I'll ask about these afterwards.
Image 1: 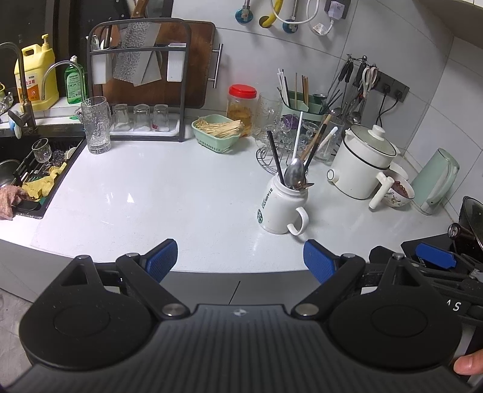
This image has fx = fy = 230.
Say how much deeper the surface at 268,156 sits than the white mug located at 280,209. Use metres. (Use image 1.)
0.263

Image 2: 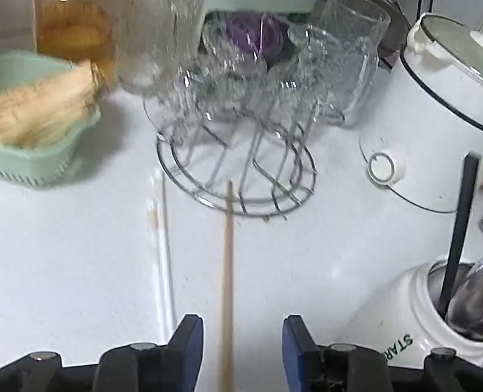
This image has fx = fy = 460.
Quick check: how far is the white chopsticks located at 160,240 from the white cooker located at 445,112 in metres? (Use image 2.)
0.297

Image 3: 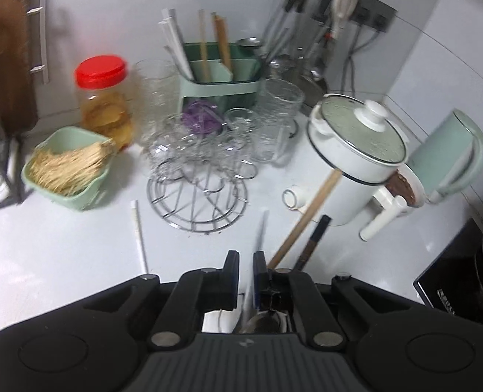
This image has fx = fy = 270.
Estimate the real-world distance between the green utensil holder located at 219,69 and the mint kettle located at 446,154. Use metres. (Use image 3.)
0.551

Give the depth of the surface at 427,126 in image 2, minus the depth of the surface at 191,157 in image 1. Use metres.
-0.190

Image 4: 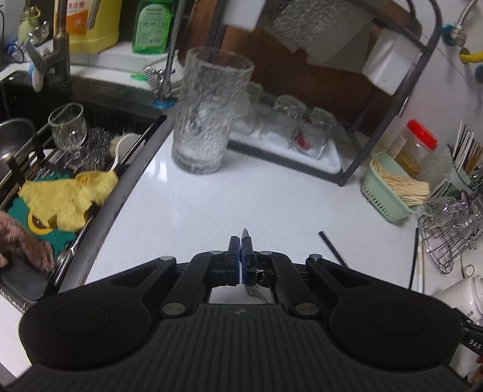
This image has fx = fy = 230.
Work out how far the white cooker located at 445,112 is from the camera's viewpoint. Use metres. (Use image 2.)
0.418

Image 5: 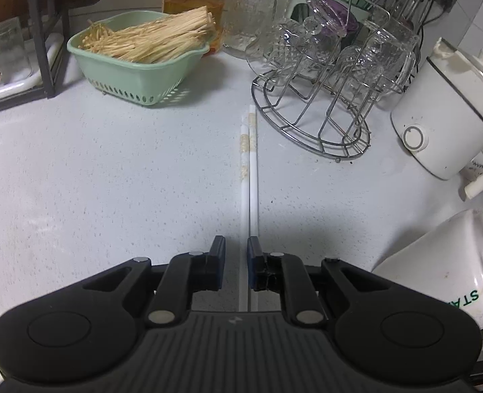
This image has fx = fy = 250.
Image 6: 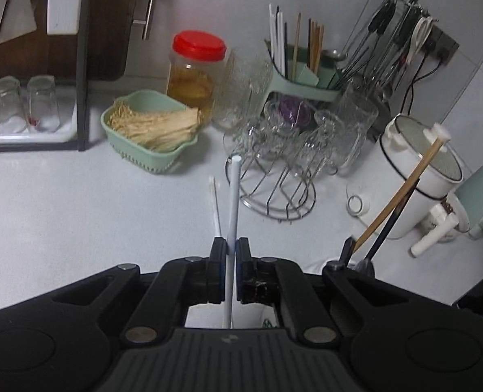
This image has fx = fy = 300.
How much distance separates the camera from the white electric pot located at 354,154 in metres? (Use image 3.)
0.354

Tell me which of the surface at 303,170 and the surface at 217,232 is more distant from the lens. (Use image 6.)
surface at 303,170

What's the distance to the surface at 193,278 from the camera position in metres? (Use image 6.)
0.102

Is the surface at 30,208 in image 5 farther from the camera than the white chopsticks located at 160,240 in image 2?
No.

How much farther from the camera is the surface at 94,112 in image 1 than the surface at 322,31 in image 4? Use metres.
0.267

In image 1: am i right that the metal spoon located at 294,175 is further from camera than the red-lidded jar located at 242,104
No.

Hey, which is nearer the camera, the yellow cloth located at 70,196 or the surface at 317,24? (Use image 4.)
surface at 317,24

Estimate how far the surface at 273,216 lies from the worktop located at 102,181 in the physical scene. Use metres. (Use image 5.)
0.140

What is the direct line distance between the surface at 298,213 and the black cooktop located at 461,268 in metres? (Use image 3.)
0.444

